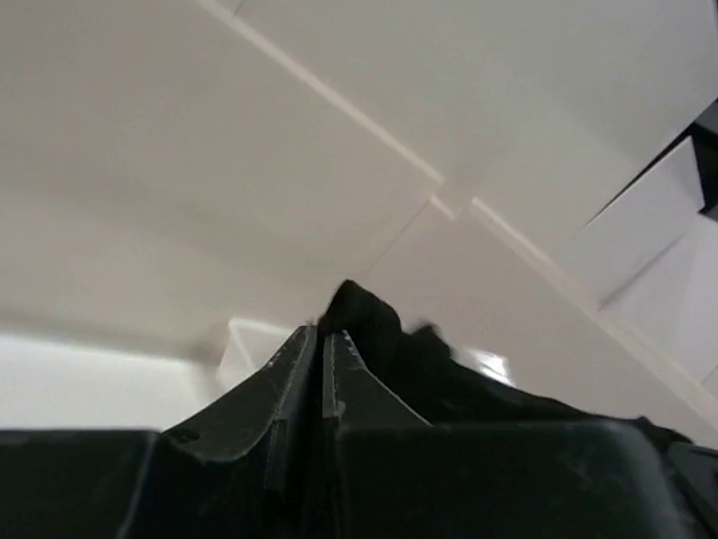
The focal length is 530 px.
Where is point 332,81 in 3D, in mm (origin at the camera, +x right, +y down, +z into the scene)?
(-39, -271, 756)

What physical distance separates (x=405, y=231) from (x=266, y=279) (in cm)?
30.7

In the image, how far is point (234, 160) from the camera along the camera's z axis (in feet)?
2.484

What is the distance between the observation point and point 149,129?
661 millimetres

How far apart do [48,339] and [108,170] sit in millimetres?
295

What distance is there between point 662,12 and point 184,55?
0.913 meters

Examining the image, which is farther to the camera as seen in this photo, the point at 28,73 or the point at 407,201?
the point at 407,201

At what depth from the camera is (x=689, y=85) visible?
1.234 m

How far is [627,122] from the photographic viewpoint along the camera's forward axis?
120.7cm

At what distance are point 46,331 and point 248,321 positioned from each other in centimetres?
35.5

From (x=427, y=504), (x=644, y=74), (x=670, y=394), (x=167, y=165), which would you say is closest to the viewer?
(x=427, y=504)

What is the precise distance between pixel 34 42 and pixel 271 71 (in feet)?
0.916

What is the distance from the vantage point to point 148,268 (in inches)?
31.74

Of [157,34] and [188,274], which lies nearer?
[157,34]

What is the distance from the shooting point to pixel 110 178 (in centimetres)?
67.8

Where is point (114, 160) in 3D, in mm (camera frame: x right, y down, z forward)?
(-316, -142, 664)

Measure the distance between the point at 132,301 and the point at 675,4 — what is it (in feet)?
3.733

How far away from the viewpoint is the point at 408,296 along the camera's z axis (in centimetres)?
105.1

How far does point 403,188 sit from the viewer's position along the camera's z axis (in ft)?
3.232

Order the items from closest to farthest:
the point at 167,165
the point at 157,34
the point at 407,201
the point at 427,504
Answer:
the point at 427,504 < the point at 157,34 < the point at 167,165 < the point at 407,201

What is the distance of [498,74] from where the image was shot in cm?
91.2

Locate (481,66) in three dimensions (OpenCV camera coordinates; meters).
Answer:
(0.201, -0.336, 0.879)

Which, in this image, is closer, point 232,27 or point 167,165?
point 232,27
